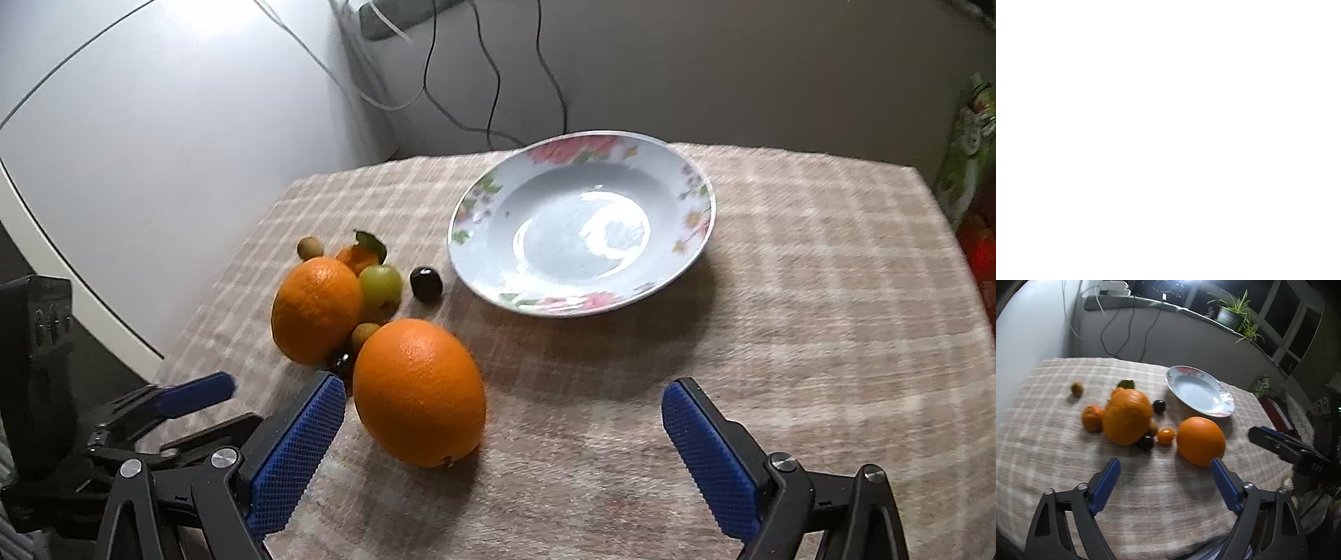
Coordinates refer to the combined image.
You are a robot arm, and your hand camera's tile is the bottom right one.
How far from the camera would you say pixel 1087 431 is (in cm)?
17.4

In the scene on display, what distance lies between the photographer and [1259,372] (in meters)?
0.731

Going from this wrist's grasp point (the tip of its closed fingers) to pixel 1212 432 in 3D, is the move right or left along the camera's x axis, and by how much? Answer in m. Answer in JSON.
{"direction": "right", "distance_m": 0.060}

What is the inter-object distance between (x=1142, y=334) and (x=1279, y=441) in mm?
611

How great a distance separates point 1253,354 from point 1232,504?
0.893 m

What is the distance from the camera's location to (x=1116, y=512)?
120 millimetres

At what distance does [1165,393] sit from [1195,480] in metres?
0.189

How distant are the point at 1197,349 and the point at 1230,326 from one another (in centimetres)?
25.7

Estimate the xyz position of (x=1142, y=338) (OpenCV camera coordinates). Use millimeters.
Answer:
(-108, -385, 506)

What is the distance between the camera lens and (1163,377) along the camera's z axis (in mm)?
325

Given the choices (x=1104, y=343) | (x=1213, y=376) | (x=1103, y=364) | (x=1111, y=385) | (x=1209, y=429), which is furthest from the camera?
(x=1213, y=376)

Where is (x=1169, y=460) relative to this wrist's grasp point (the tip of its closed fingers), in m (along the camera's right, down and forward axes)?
(0.006, 0.019, 0.056)

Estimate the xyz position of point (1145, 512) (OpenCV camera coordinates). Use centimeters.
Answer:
(-2.4, 10.6, 13.1)

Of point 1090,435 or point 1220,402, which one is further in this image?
point 1220,402

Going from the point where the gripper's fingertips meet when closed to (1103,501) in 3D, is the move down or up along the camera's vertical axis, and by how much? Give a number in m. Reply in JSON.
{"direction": "down", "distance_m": 0.018}

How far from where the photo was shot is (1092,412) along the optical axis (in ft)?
0.540

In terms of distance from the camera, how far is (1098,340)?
46.1 centimetres

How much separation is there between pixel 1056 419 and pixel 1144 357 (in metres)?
0.547

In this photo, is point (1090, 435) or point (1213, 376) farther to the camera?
point (1213, 376)

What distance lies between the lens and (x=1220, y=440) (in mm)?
163

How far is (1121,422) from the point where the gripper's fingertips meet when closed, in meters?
0.061

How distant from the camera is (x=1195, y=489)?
16.6 cm

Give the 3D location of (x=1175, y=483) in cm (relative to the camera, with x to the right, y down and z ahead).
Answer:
(1.3, 8.2, 16.6)

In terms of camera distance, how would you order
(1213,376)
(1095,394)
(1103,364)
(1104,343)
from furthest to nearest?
(1213,376) > (1104,343) > (1103,364) > (1095,394)

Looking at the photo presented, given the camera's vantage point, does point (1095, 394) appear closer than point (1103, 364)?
Yes

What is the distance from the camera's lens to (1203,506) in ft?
0.500
